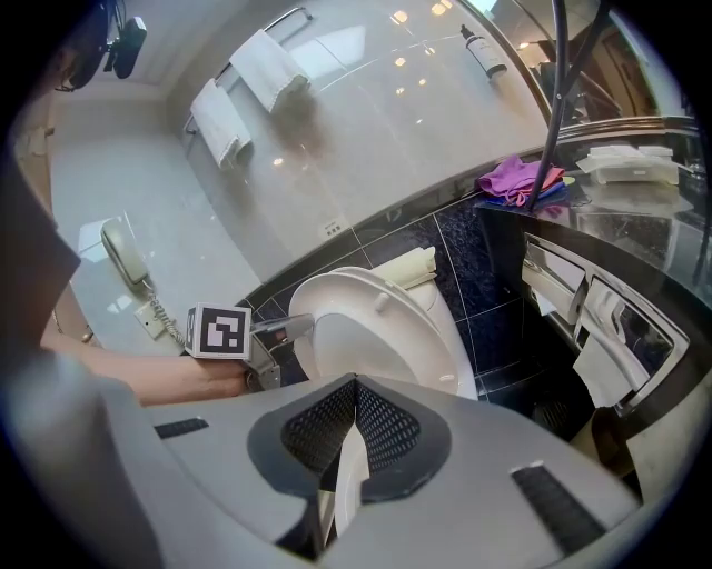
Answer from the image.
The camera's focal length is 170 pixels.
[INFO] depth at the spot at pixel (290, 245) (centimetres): 54.6
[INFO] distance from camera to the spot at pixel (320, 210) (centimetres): 47.1
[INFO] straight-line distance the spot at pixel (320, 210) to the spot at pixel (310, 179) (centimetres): 9.7
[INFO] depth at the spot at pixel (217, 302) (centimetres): 47.0
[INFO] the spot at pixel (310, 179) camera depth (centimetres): 42.7
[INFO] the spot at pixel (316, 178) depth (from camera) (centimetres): 42.4
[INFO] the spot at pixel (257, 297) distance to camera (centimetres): 61.8
